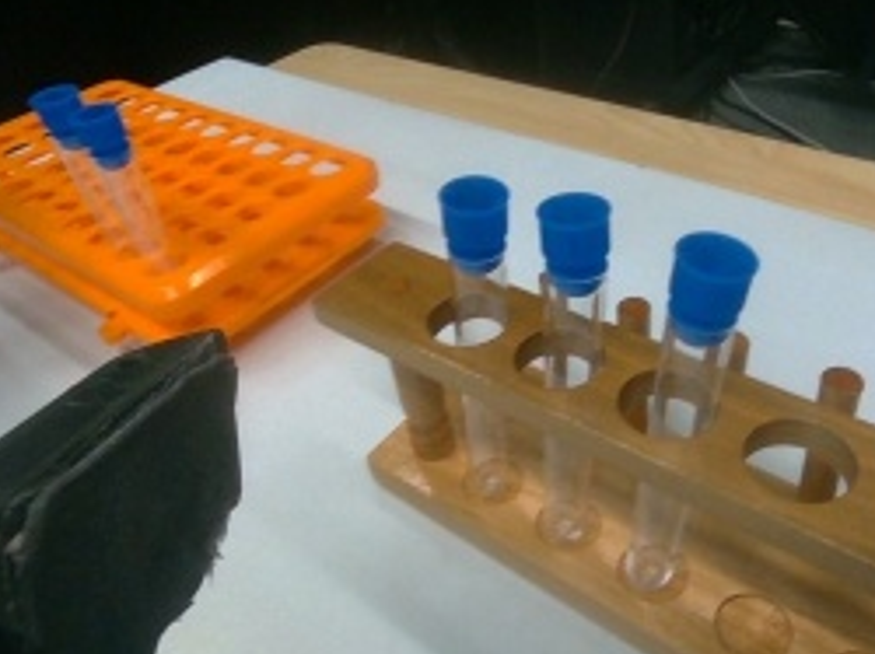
**Question:** Determine if the blue-capped test tube at pixel [715, 264] sits right or left of the orange rack at pixel [267, 211] in the picture.
**Answer:** right

**Question:** Consider the blue cap at pixel [572, 211]. Is the wooden tube rack at pixel [855, 638] to its right or its left in the image?
**Answer:** right

**Question:** Toward the blue cap at pixel [572, 211]: does the orange rack at pixel [267, 211] go closer to the camera or farther from the camera?
**Answer:** closer

**Question:** Ignoring left and right, is the wooden tube rack at pixel [855, 638] up or down from the blue-capped test tube at pixel [715, 264] in the picture?
**Answer:** down

**Question:** Does moving the blue-capped test tube at pixel [715, 264] to where the orange rack at pixel [267, 211] is mean moving it farther from the camera or closer to the camera?
**Answer:** farther

**Question:** If the robot picked up the blue cap at pixel [572, 211] and carried it over to the wooden tube rack at pixel [855, 638], would it move up or down in the image?
**Answer:** down

